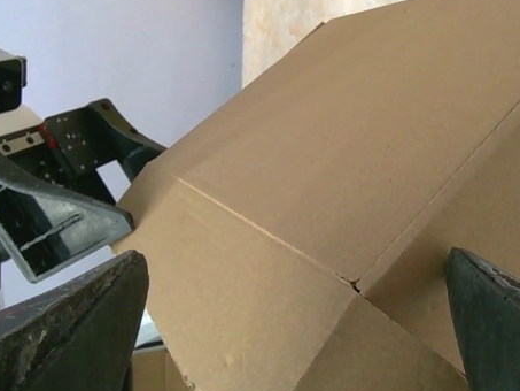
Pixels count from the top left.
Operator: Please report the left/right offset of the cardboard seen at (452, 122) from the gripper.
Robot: Right: 5.2 centimeters
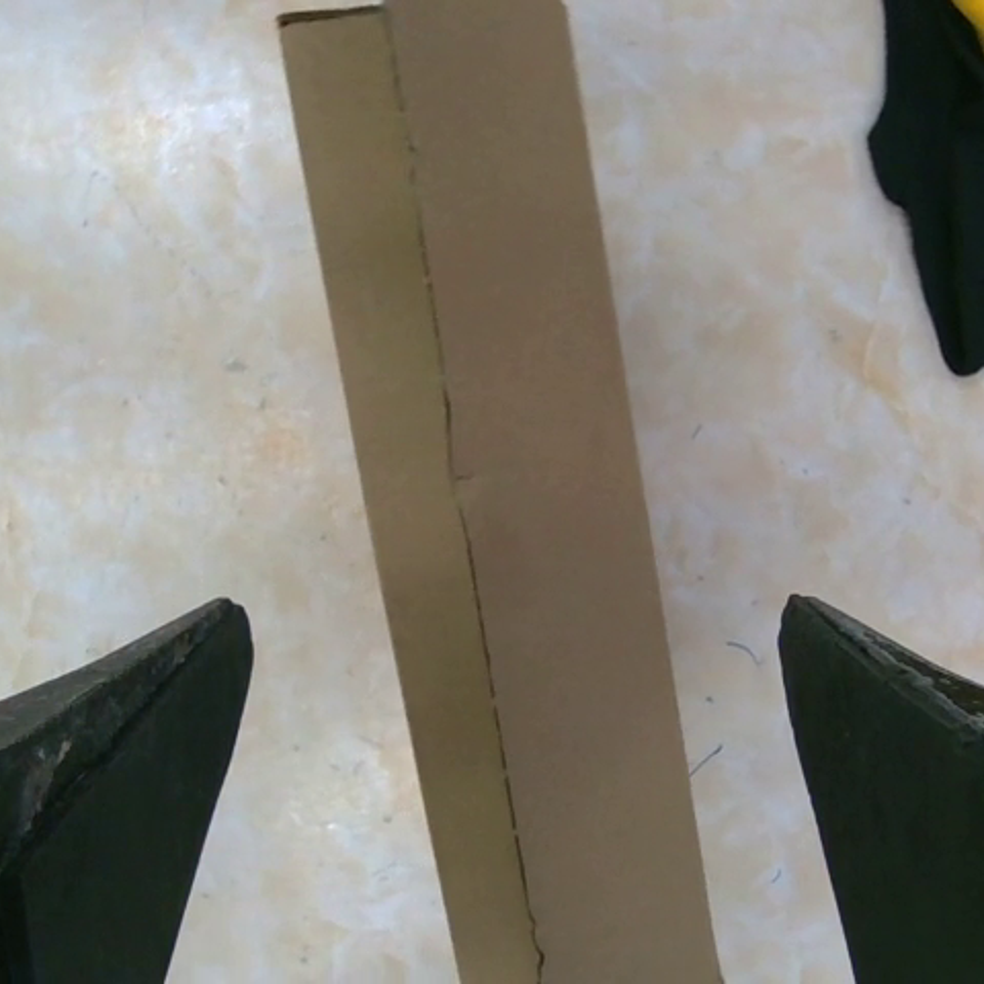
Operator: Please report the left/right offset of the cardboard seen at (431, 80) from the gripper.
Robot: Left: 1.8 centimeters
